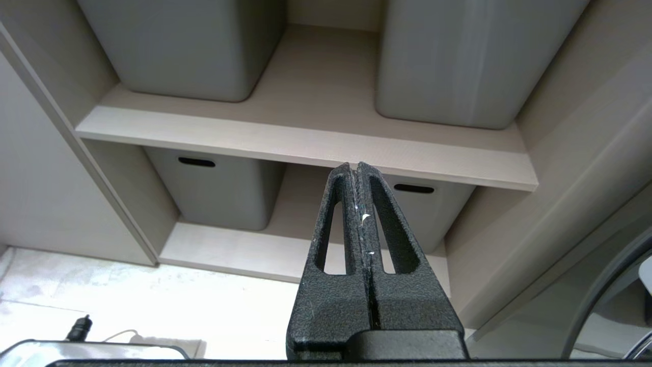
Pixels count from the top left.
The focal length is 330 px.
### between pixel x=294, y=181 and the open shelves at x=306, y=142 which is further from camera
Pixel x=294, y=181 is the more distant one.

